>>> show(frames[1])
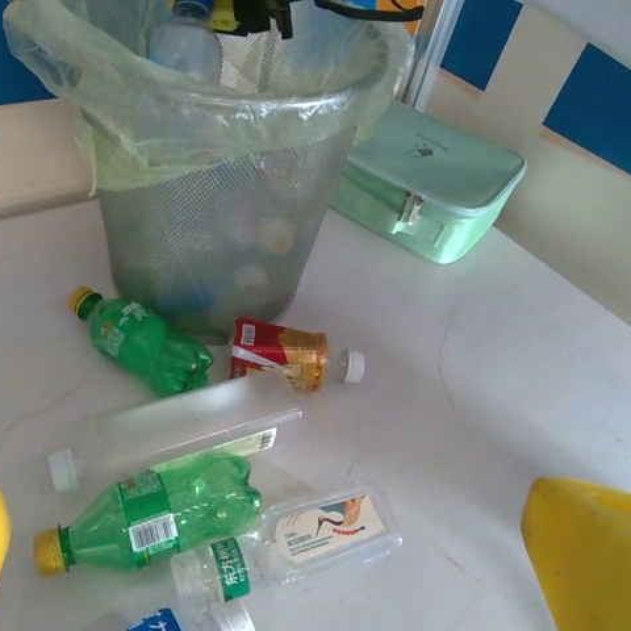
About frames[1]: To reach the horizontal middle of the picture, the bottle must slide right.
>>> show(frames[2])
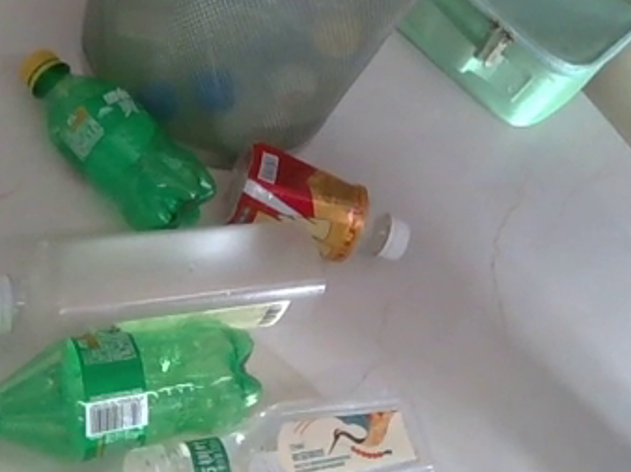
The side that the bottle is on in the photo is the left.
